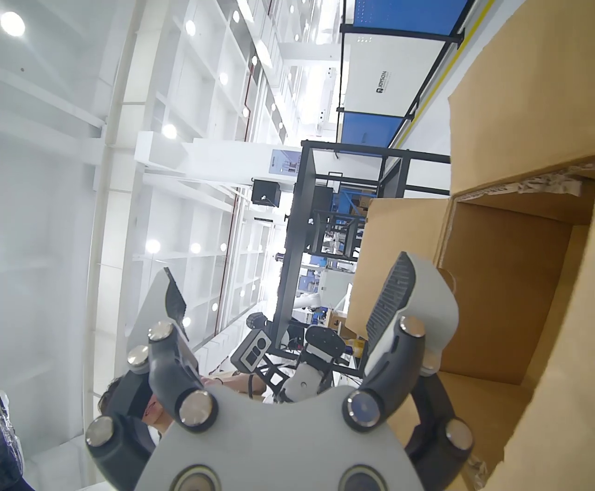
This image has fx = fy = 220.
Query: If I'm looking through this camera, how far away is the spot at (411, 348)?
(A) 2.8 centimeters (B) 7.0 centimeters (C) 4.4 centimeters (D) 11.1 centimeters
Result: B
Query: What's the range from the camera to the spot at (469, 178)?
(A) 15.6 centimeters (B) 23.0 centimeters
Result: B
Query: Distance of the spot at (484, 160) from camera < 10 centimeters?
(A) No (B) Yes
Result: A
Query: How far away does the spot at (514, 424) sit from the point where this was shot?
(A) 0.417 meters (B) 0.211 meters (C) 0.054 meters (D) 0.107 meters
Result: B
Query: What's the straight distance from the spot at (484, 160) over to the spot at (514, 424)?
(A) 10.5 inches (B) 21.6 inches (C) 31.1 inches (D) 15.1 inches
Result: A
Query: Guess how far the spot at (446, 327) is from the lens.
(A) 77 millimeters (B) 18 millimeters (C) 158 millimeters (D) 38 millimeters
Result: A
